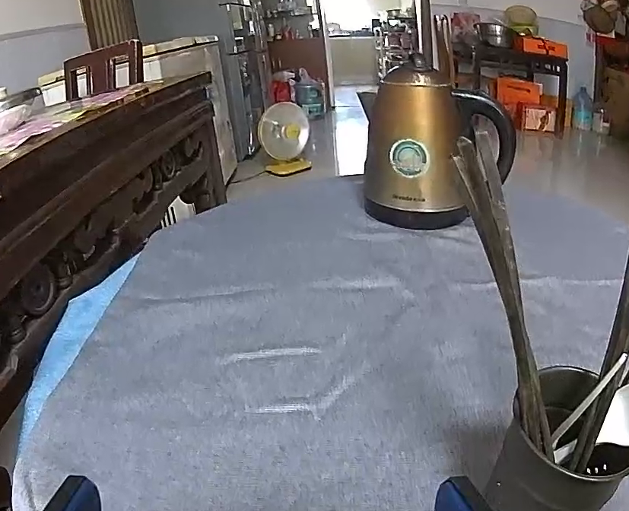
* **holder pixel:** [554, 488]
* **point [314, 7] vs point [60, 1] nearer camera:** Point [60, 1].
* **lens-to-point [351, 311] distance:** 0.47 m.
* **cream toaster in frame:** NO.
